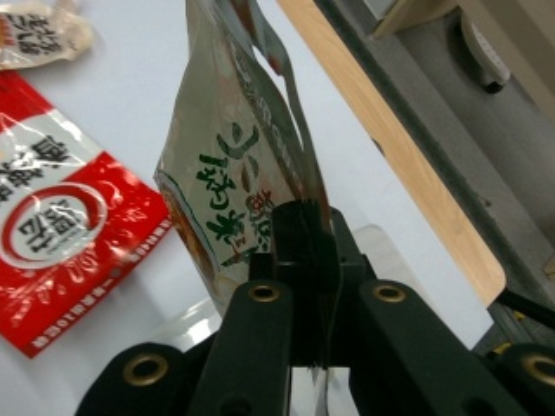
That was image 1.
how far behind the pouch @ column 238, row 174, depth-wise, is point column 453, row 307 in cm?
Approximately 30.0 centimeters.
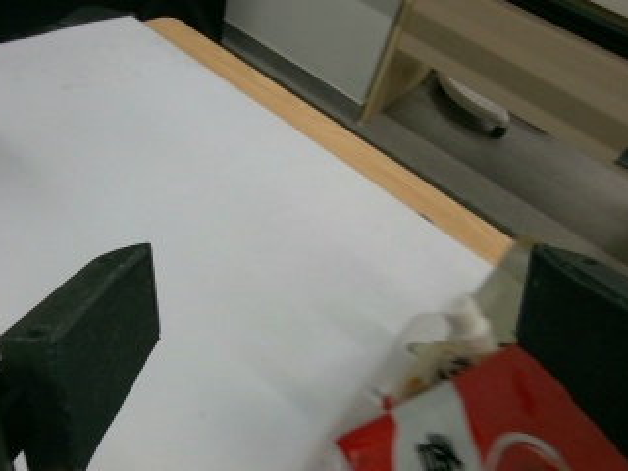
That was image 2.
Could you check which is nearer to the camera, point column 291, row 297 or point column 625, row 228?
Looks like point column 291, row 297.
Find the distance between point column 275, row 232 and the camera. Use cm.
Maybe 43.9 centimeters.
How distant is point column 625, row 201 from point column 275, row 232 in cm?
Roughly 189.2 centimeters in a straight line.
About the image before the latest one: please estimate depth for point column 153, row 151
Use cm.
Its depth is about 36.4 centimeters.
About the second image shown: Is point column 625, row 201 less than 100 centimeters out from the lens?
no
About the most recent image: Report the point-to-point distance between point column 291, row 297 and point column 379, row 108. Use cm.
approx 150.6 centimeters
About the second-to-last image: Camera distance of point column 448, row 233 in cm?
50.0 centimeters or so.
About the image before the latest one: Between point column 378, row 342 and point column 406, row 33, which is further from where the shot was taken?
Point column 406, row 33.
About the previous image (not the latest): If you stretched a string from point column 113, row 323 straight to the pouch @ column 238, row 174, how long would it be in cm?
That's roughly 22.6 centimeters.
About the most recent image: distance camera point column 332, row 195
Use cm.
It's about 49.5 centimeters away.
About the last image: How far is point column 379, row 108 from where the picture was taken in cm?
I'd say 175.6 centimeters.
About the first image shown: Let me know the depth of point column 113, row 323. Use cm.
Point column 113, row 323 sits about 29.8 centimeters away.
